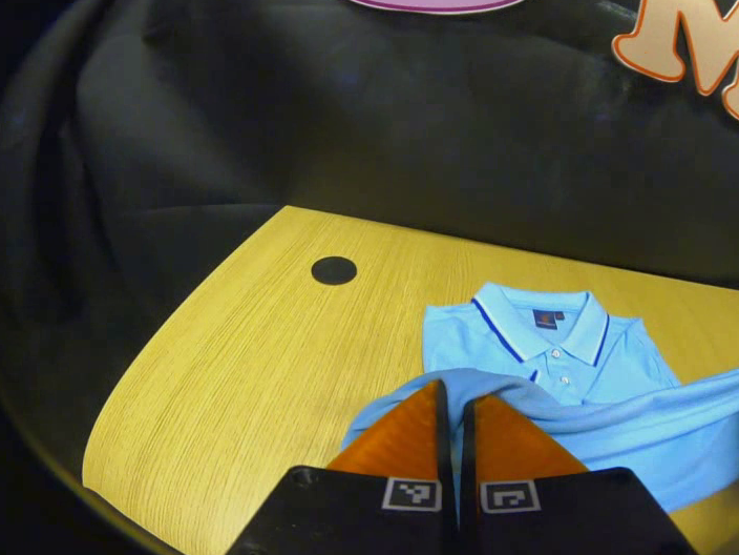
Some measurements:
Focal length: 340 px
distance from camera to the table seen at (260,363)	27.3cm
sensor-to-pixel (387,200) distance	44.5cm
pixel (484,74) depth	29.3cm
